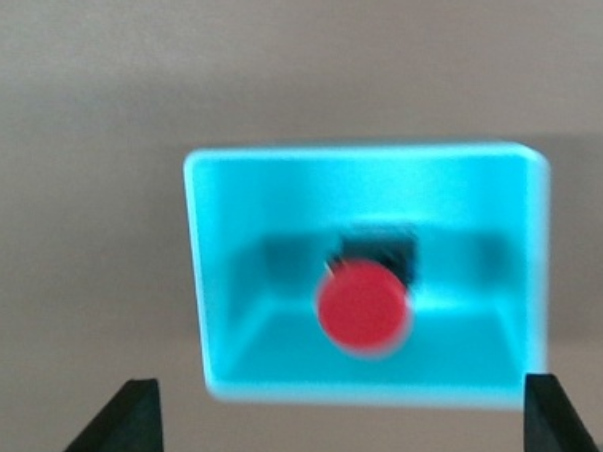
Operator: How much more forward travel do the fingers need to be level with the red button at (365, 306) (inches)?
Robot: 3.2in.
